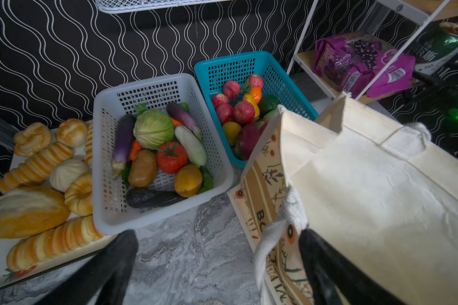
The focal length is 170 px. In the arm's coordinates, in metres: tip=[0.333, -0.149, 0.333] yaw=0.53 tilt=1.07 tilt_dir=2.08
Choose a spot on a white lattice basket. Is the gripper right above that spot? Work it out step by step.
White lattice basket: at (105, 163)
Going straight down, the gripper lands at: (212, 261)
Error right in the picture: about -0.233 m
Error up in the picture: about 0.166 m
Picture right, in the arm's axes = (cos(yaw), sin(yaw)) = (cos(0.53), sin(0.53)) = (0.863, 0.506)
Picture up, in the arm's axes = (-sin(yaw), cos(yaw)) = (-0.506, 0.863)
Move = error right * picture right + error up * picture up = -0.233 * (0.863, 0.506) + 0.166 * (-0.506, 0.863) = (-0.285, 0.025) m
Target = tip + move = (0.333, -0.149) + (-0.285, 0.025) = (0.048, -0.124) m
Length of the move = sqrt((-0.285)^2 + 0.025^2) = 0.286 m
Lined up (within 0.02 m)? 0.286 >= 0.02, so no
